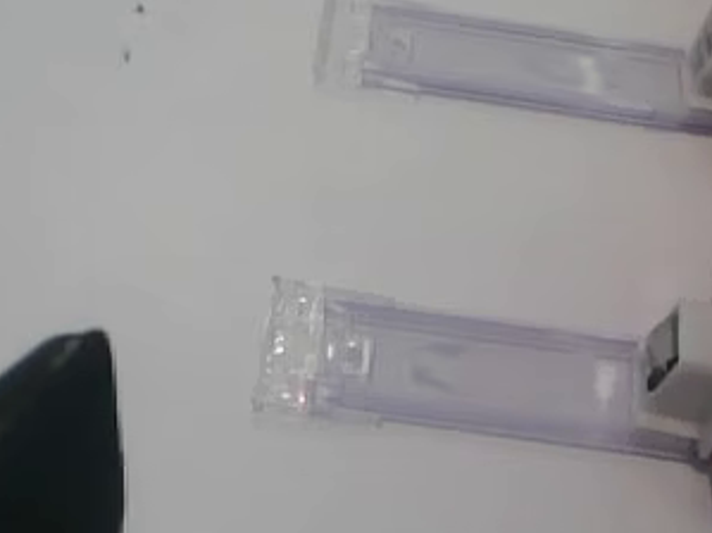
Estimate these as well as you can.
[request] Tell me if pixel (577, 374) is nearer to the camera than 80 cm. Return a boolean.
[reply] True
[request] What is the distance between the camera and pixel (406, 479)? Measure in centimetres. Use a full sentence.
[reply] The distance from the camera to pixel (406, 479) is 32.9 cm.
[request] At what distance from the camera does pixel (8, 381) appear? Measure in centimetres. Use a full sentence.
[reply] The distance from the camera to pixel (8, 381) is 10.8 cm.
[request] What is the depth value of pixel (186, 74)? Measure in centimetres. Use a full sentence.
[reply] Pixel (186, 74) lies at roughly 38.7 cm from the camera.
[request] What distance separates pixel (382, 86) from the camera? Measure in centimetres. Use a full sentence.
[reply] The range from the camera to pixel (382, 86) is 38.9 cm.
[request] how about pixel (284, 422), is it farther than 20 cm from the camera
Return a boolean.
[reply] True
